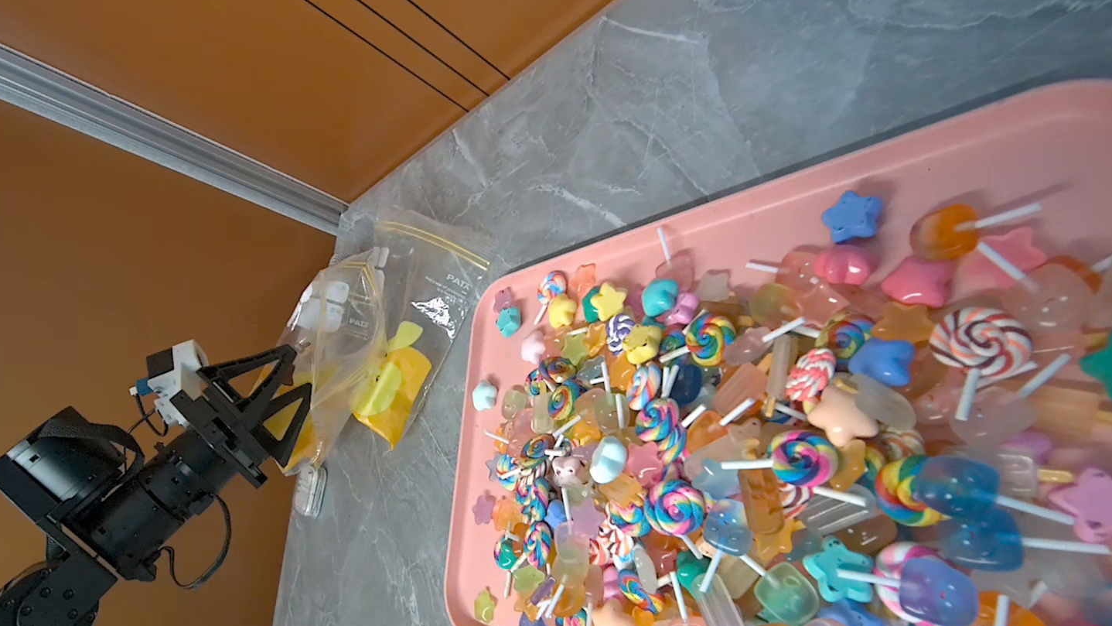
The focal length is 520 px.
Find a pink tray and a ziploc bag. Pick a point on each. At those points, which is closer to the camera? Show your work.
Pink tray: at (1083, 145), depth ~ 19.7 cm
Ziploc bag: at (439, 255), depth ~ 51.9 cm
Depths: 19.7 < 51.9
Answer: pink tray
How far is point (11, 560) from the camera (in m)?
0.58
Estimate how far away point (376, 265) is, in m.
0.55
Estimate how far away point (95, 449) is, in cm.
40.2
